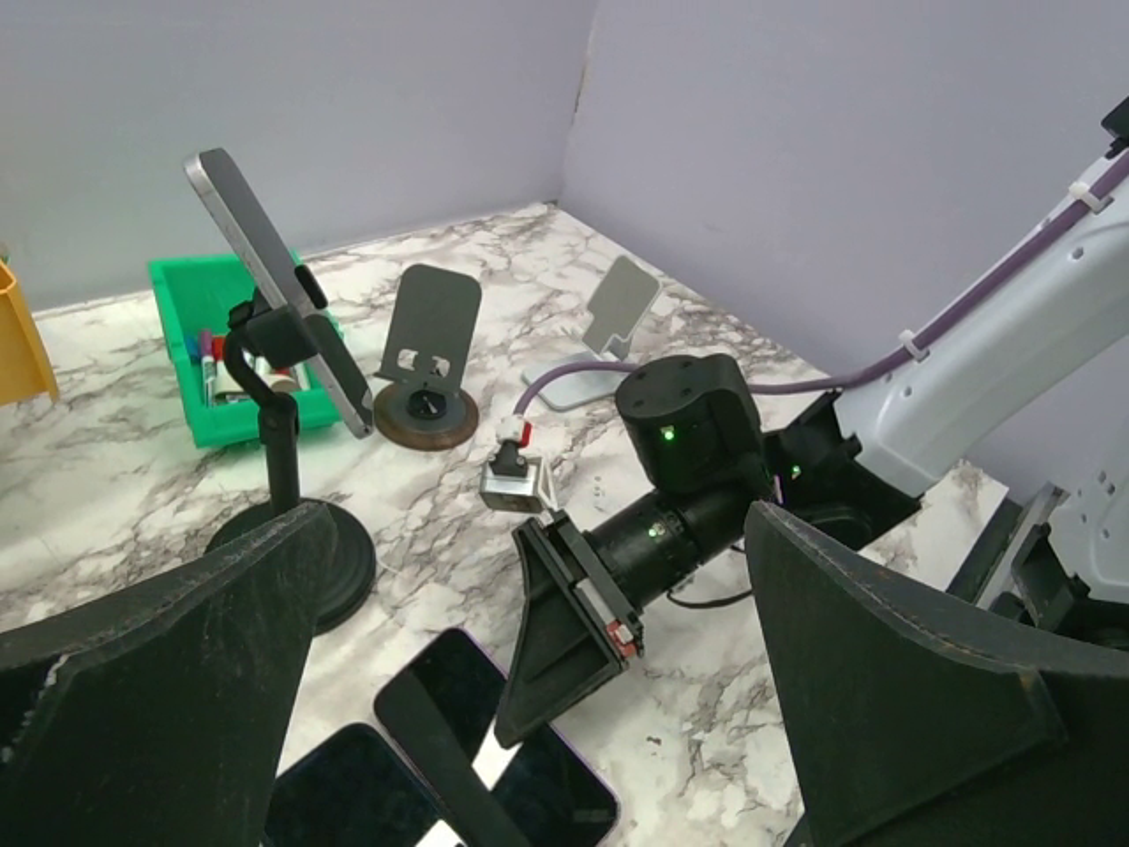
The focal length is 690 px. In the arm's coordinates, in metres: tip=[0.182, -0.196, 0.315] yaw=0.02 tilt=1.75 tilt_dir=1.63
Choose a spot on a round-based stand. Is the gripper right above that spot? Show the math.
Round-based stand: pixel (350, 577)
Spot straight below the gripper: below the image
Error right in the image ≈ -0.087 m
Error up in the image ≈ 0.194 m
Image right, in the arm's axes = (cos(yaw), sin(yaw)) = (cos(0.02), sin(0.02)) = (1.000, 0.020)
Image up, in the arm's axes = (-sin(yaw), cos(yaw)) = (-0.020, 1.000)
Move = error right · image right + error up · image up = -0.087 · (1.000, 0.020) + 0.194 · (-0.020, 1.000) = (-0.091, 0.192) m
Target = tip + move = (0.182, -0.196) + (-0.091, 0.192) = (0.091, -0.004) m
Length of the move = √((-0.091)² + 0.192²) = 0.212 m
Lined up (within 0.02 m)? 0.212 ≥ 0.02, so no
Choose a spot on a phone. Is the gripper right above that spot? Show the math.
Phone: pixel (221, 186)
Spot straight below the gripper: below the image
Error right in the image ≈ -0.141 m
Error up in the image ≈ 0.189 m
Image right, in the arm's axes = (cos(yaw), sin(yaw)) = (cos(0.02), sin(0.02)) = (1.000, 0.020)
Image up, in the arm's axes = (-sin(yaw), cos(yaw)) = (-0.020, 1.000)
Move = error right · image right + error up · image up = -0.141 · (1.000, 0.020) + 0.189 · (-0.020, 1.000) = (-0.145, 0.186) m
Target = tip + move = (0.182, -0.196) + (-0.145, 0.186) = (0.037, -0.010) m
Length of the move = √((-0.145)² + 0.186²) = 0.236 m
Lined up (within 0.02 m)? 0.236 ≥ 0.02, so no
